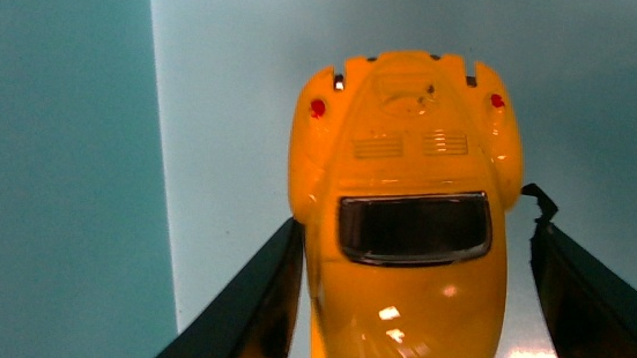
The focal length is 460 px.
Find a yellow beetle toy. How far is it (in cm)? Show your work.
Pixel: (404, 221)
Endpoints: (301, 222), (504, 222)
Size in the image = 504 - 301 = 203 px
Real size ~ 3.7 cm
Depth = focal length * real size / size in the image = 460 * 3.7 / 203 = 8.4 cm
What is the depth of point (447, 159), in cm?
8.2
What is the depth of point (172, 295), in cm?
19.8
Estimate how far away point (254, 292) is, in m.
0.07
